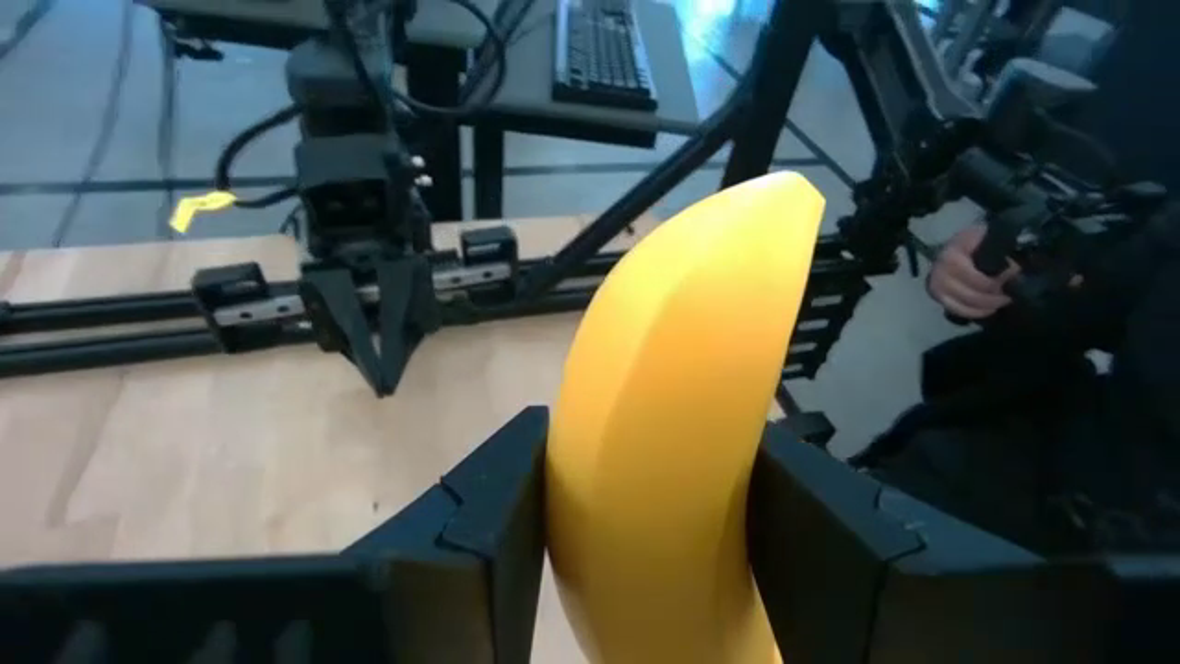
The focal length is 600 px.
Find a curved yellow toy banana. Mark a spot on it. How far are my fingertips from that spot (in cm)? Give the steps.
Where the fingertips would meet: pixel (650, 442), depth ≈ 11.0 cm
Curved yellow toy banana: pixel (673, 366), depth ≈ 7.0 cm
Forward = object depth - fingertip depth = 7.0 - 11.0 = -4.0 cm
Right of the fingertips ≈ -0.1 cm
Down from the fingertips ≈ -1.6 cm
Straight-line distance = sqrt(forward^2 + right^2 + down^2) = sqrt((-4.0)^2 + (-0.1)^2 + (-1.6)^2) = 4.3 cm
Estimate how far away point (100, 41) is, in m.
2.43
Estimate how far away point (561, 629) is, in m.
0.41
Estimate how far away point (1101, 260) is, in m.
0.51
